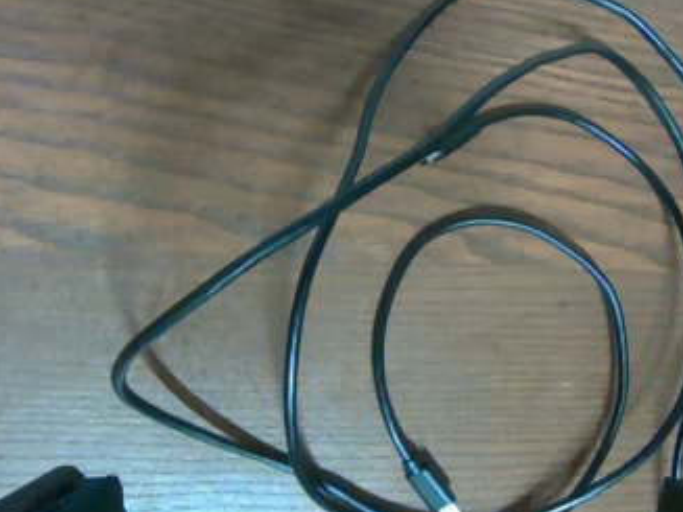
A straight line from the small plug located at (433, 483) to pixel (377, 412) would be 4 cm long.
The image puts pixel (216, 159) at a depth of 27 cm.
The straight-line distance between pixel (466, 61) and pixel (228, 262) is 14 cm.
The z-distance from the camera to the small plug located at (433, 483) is 27 cm.
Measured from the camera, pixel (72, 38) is 26 cm away.
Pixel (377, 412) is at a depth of 28 cm.
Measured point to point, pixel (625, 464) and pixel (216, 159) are 22 cm apart.
